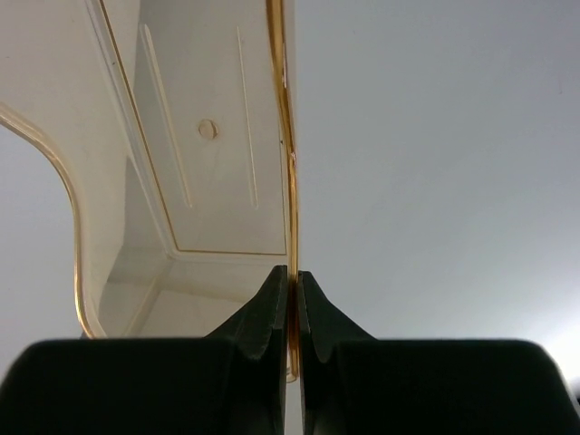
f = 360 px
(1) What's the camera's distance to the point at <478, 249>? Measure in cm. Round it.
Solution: It's roughly 74 cm from the lens.
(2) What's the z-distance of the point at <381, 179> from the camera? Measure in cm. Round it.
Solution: 68 cm from the camera.
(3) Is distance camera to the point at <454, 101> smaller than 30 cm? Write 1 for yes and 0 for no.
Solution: 0
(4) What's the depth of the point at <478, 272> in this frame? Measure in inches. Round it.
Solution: Approximately 31 in.
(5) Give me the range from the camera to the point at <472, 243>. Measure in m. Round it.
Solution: 0.73 m from the camera.
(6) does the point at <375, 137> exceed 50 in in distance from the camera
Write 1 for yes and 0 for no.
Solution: 0
